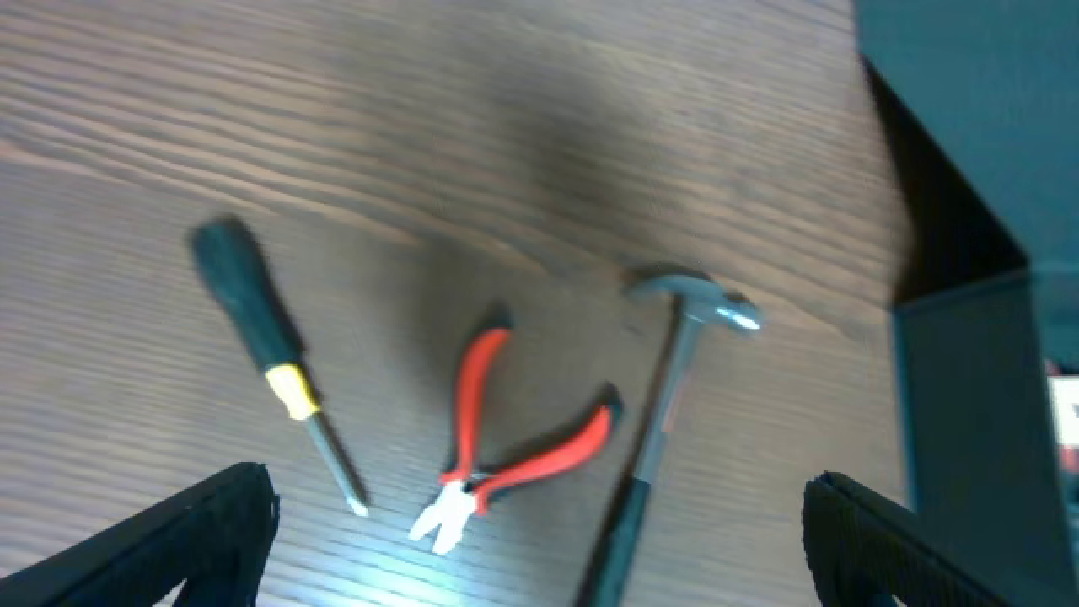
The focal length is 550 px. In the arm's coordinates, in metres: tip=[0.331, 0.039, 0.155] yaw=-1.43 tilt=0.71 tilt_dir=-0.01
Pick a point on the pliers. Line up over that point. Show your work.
Pliers: pixel (469, 488)
Where the gripper would land: (493, 462)
Gap right in the picture ≈ -0.011 m
Gap up in the picture ≈ -0.012 m
Picture right, in the arm's axes = (cos(yaw), sin(yaw)) = (cos(-1.43), sin(-1.43)) = (0.140, -0.990)
Picture up, in the arm's axes = (-sin(yaw), cos(yaw)) = (0.990, 0.140)
Move = gap right × picture right + gap up × picture up = -0.011 × (0.140, -0.990) + (-0.012) × (0.990, 0.140) = (-0.013, 0.009) m
Target = tip + move = (0.331, 0.039) + (-0.013, 0.009) = (0.318, 0.048) m
Length of the move = √((-0.013)² + 0.009²) = 0.016 m
Already lined up (within 0.02 m)? 0.016 < 0.02, so yes
